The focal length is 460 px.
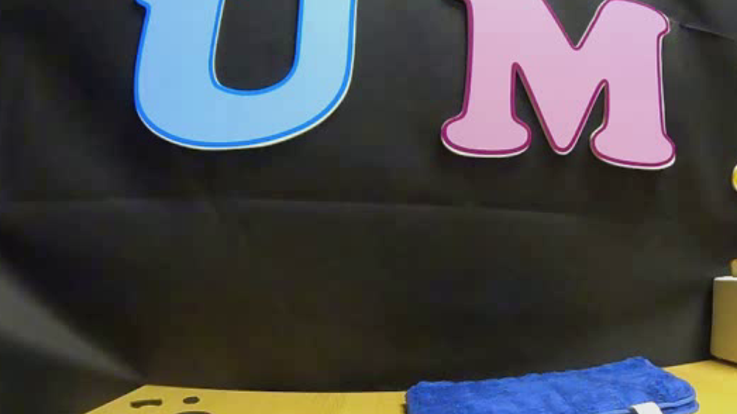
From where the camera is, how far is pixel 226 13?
54.0 centimetres

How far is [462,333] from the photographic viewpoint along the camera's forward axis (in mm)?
583

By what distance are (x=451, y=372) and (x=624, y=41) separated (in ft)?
2.028

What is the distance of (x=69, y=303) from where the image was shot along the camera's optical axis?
21.80 inches

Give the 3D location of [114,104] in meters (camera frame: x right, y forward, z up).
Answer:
(-0.348, 0.538, 0.172)

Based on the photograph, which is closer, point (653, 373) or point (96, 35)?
point (653, 373)

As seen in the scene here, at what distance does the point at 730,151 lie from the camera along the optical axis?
22.55 inches

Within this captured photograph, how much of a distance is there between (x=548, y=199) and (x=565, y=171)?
5.1cm

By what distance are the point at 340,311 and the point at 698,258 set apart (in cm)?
57.7

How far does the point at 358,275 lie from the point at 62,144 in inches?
18.93

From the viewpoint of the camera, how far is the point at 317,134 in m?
0.557

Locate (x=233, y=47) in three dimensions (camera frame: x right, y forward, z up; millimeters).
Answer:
(-179, 542, 242)

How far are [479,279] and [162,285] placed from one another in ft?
1.418

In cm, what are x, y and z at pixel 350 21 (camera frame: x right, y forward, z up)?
(-3.0, 54.7, 27.7)

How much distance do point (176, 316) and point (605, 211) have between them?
2.049 ft

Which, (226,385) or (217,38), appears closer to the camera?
(217,38)

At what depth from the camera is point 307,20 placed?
54.5 centimetres

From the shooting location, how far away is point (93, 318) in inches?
22.06

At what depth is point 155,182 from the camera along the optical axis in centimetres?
55.1

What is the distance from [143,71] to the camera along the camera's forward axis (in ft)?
1.754

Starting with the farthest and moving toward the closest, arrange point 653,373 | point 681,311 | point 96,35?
point 681,311 > point 96,35 > point 653,373

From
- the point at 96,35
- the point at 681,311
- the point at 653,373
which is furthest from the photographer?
the point at 681,311

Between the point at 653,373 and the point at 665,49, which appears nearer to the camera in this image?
the point at 653,373
